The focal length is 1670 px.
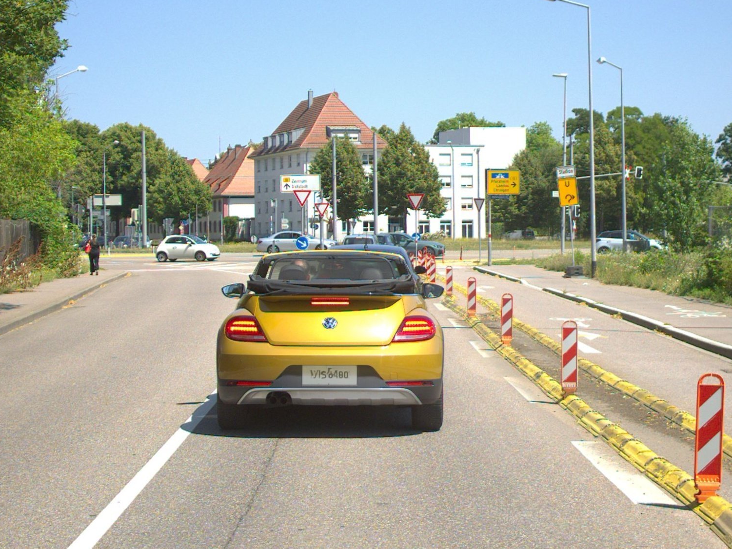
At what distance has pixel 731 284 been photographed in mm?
36340

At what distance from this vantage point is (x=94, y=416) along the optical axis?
15.0 metres

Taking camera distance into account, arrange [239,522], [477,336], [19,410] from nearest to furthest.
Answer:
[239,522]
[19,410]
[477,336]

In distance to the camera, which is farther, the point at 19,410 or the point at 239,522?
the point at 19,410

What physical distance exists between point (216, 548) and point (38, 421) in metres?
6.51

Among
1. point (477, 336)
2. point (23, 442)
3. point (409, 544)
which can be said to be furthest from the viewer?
point (477, 336)

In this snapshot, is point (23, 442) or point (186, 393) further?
point (186, 393)

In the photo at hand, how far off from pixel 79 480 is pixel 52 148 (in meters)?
21.0

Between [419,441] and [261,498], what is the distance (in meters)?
2.81

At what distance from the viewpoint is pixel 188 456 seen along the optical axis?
1219 centimetres

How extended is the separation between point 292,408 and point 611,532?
4.08m

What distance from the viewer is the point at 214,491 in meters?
10.4

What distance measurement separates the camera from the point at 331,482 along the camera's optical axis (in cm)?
1076

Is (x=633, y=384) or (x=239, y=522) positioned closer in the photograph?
(x=239, y=522)

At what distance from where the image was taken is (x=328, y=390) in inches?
476

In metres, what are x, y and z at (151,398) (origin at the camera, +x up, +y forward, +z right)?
(-1.22, 16.51, -2.11)

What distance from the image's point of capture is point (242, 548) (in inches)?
335

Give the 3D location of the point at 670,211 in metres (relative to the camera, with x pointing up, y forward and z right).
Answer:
(2.79, 74.75, 13.63)

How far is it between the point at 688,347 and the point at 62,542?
53.9 ft

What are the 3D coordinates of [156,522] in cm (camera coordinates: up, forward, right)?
(-137, 932, -116)

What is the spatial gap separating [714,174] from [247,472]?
65.9 meters

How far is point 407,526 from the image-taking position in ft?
30.0

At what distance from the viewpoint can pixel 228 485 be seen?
35.1 ft
